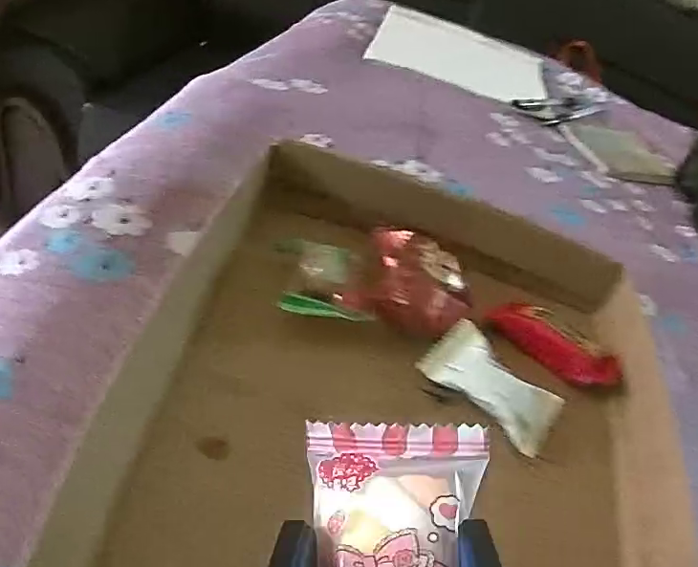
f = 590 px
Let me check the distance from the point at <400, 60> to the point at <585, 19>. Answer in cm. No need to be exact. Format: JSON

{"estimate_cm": 110}

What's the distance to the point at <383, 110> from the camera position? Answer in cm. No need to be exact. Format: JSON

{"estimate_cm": 44}

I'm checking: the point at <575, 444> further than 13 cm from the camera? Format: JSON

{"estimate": true}

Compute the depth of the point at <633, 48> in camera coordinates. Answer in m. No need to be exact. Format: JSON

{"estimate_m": 1.36}

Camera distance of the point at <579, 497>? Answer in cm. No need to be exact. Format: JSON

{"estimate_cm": 22}

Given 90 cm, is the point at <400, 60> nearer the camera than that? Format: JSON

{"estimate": true}

